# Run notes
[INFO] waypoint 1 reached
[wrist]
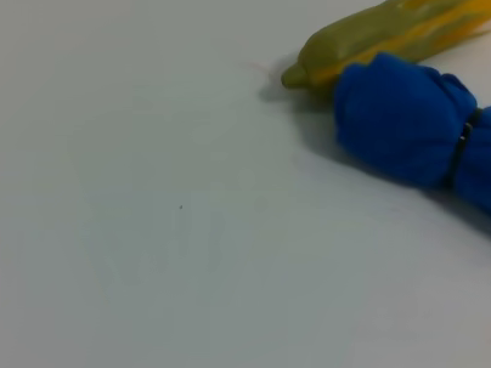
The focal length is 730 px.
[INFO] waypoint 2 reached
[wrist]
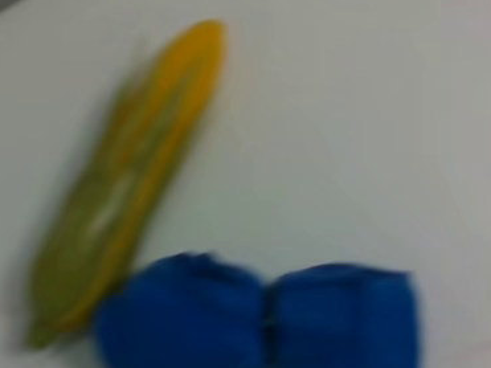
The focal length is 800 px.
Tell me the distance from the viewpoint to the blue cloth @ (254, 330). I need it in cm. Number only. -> 38.2
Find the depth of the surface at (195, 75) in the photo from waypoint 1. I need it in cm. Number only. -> 55.7
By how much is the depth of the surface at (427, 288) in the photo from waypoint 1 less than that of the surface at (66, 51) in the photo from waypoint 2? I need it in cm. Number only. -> 6.6
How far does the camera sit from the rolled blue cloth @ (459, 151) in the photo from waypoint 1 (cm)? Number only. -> 45.6
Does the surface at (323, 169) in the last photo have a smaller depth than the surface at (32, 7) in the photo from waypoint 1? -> Yes.
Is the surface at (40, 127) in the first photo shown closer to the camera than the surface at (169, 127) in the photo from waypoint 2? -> No.
